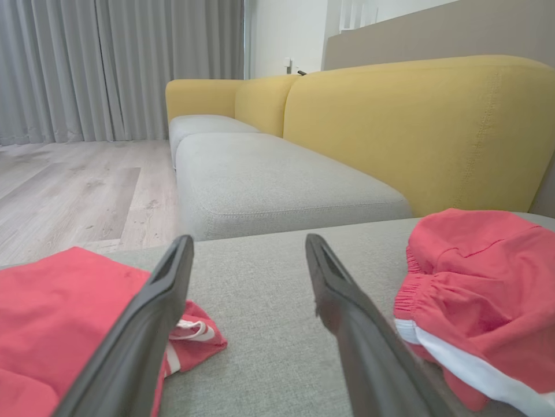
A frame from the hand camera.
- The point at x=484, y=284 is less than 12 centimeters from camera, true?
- no
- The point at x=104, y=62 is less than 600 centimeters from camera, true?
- yes
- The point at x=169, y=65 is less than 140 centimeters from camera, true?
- no
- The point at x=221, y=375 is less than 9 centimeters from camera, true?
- no
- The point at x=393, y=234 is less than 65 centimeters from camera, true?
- yes
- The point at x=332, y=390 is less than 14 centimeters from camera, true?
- no
